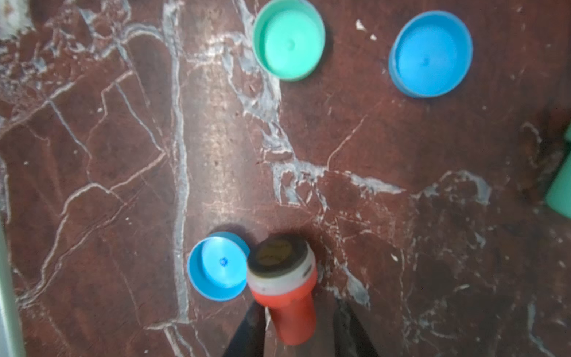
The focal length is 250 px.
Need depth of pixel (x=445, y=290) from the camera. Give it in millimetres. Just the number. 103
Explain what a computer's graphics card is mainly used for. A graphics card mainly renders images and video for display on a screen.
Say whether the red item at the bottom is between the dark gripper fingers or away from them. Between the gripper fingers
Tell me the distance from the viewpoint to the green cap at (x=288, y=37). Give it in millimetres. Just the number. 94
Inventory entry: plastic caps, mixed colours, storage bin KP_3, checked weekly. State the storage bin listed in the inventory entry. The storage bin listed is KP_3.
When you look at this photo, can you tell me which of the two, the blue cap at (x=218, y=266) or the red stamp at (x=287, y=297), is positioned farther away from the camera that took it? blue cap
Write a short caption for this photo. A gripper reaches for a red and white object among plastic caps on a brown, veined surface.
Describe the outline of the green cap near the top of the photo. Round
